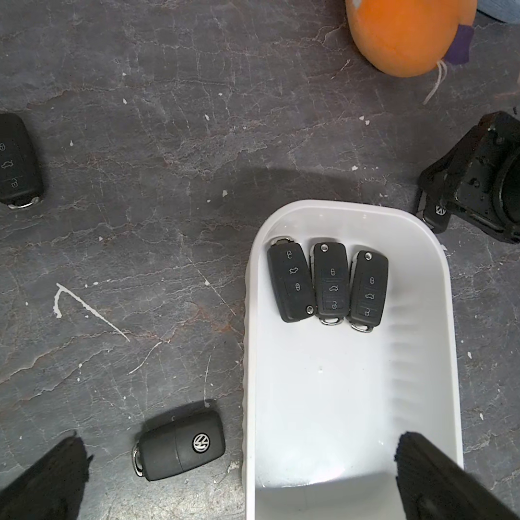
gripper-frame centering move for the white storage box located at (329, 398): 7.8 centimetres to the right, 13.1 centimetres down
